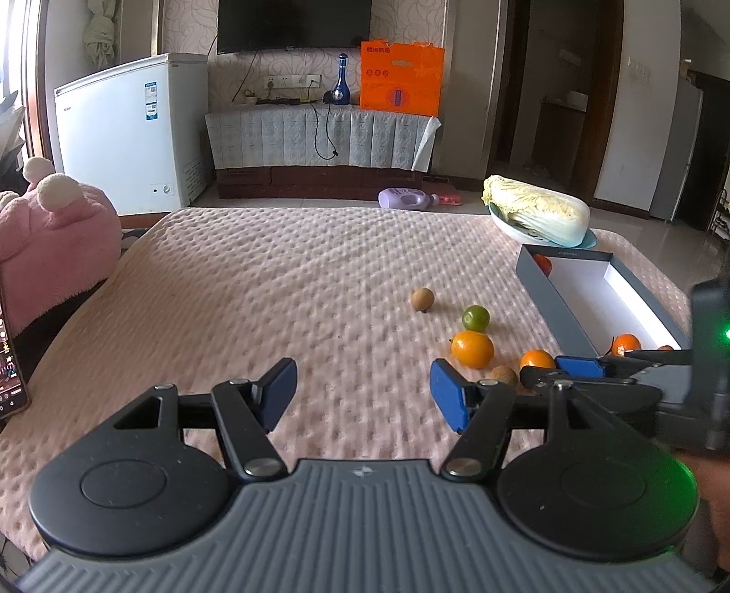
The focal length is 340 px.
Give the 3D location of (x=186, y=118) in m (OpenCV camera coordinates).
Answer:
(-0.936, -0.881, 1.460)

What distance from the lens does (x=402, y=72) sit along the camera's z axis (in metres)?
1.433

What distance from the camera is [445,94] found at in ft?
5.999

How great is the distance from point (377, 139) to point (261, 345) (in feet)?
5.165

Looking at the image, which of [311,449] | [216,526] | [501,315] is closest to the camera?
[216,526]

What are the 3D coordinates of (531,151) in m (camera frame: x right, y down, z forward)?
(1.803, -1.452, 3.159)

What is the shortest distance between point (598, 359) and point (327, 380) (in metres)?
0.220

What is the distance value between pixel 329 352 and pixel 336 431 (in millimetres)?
82

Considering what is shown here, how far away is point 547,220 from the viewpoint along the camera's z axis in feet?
1.596

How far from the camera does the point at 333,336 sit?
0.315 meters

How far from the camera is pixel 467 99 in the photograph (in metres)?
1.849

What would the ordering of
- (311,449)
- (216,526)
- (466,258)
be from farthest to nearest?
(466,258), (311,449), (216,526)

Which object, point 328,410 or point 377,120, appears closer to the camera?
point 328,410

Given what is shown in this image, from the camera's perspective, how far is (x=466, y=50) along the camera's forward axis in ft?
5.490

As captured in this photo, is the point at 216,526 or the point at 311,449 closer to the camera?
the point at 216,526

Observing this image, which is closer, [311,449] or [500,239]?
[311,449]

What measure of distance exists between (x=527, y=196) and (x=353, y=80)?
1666 millimetres

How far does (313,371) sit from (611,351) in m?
0.315

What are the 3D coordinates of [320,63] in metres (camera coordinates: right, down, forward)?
(-0.261, -1.340, 1.727)

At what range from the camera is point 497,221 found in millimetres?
511

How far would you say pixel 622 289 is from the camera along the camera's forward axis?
39.2cm

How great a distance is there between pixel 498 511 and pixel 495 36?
2.383 meters

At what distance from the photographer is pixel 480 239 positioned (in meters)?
0.504
